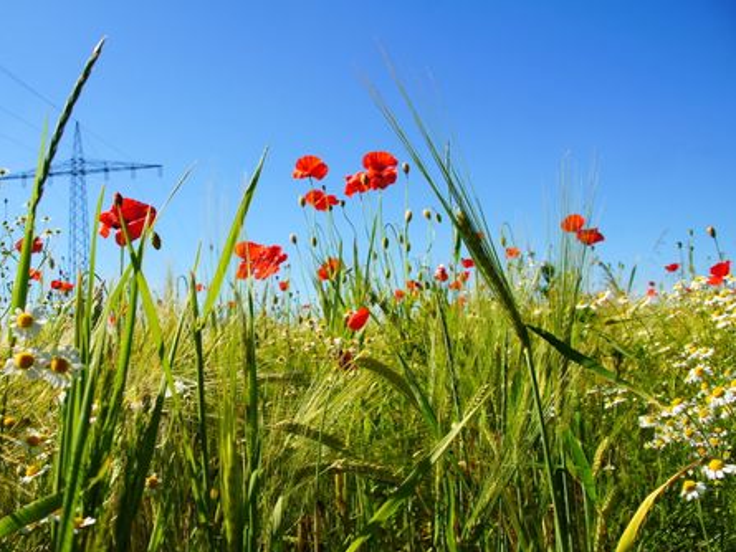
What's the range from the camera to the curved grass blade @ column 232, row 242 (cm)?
Estimated at 94.1 cm.

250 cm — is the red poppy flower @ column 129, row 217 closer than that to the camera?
yep

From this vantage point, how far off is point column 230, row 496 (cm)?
It's about 92.5 cm away.

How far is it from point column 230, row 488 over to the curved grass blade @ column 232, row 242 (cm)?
My estimate is 19.9 cm.

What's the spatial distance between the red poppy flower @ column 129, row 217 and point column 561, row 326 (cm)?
Approximately 51.6 cm.

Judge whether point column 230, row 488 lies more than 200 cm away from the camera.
nope

